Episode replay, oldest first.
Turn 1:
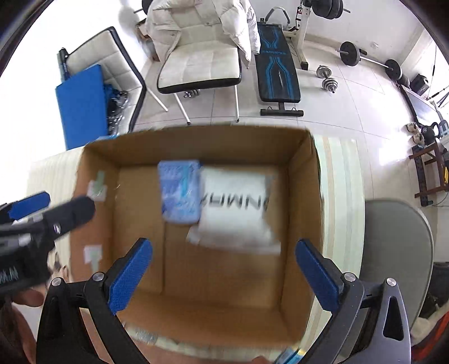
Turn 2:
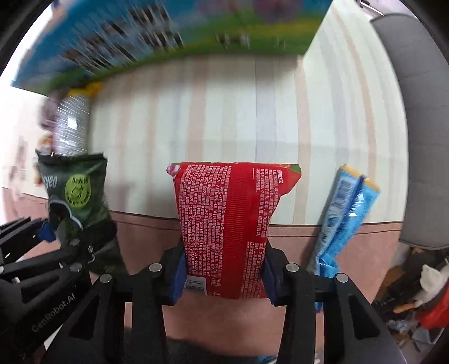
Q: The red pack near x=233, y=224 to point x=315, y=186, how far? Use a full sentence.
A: The straight-line distance between the red pack near x=233, y=224 and point x=315, y=186 is 9.3 cm.
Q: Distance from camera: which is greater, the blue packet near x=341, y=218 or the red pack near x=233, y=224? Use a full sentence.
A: As for the blue packet near x=341, y=218 and the red pack near x=233, y=224, the farther away is the blue packet.
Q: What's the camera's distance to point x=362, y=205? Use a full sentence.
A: The distance from the camera to point x=362, y=205 is 12.2 cm.
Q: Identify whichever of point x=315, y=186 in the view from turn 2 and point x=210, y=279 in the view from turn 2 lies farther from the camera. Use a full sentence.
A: Of point x=315, y=186 in the view from turn 2 and point x=210, y=279 in the view from turn 2, the camera is farther from point x=315, y=186 in the view from turn 2.
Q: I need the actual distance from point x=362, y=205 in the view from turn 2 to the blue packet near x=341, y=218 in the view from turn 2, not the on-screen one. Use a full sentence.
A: A string stretched from point x=362, y=205 in the view from turn 2 to the blue packet near x=341, y=218 in the view from turn 2 would measure 2.6 cm.
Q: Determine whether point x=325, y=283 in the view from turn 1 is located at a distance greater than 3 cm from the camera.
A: yes
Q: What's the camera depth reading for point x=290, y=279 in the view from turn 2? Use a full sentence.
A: The range from the camera to point x=290, y=279 in the view from turn 2 is 6.9 cm.
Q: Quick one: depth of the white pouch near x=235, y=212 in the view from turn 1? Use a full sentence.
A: From where the picture was taken, the white pouch near x=235, y=212 in the view from turn 1 is about 20.5 cm away.
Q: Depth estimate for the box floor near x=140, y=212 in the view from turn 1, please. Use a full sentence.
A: The box floor near x=140, y=212 in the view from turn 1 has a depth from the camera of 28.5 cm.
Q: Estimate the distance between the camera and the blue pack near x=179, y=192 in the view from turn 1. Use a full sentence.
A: The photo places the blue pack near x=179, y=192 in the view from turn 1 at a depth of 24.7 cm.
